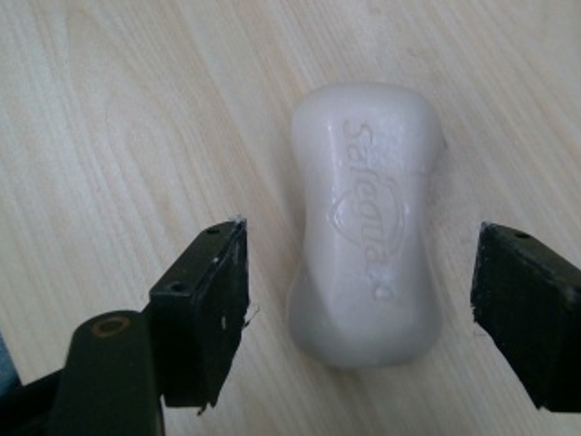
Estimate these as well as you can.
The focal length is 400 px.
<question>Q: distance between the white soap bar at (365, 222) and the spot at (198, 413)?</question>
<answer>The estimated distance from the spot at (198, 413) to the white soap bar at (365, 222) is 9.1 centimeters.</answer>
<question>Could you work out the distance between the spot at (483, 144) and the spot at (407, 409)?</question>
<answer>A string stretched from the spot at (483, 144) to the spot at (407, 409) would measure 10.5 centimeters.</answer>
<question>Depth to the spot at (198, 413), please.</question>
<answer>Seen from the camera, the spot at (198, 413) lies at a depth of 14.2 centimeters.</answer>
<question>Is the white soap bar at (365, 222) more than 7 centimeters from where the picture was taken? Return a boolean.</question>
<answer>true</answer>
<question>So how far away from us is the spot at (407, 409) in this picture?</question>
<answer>The spot at (407, 409) appears at a camera distance of 14.2 centimeters.</answer>
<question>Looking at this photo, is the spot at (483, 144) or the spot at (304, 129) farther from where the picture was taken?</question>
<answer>Comparing how far the spot at (483, 144) and the spot at (304, 129) are from the camera, the farther is the spot at (483, 144).</answer>
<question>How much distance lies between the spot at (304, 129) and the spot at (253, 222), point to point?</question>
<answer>Measured point to point, the spot at (304, 129) and the spot at (253, 222) are 4.3 centimeters apart.</answer>
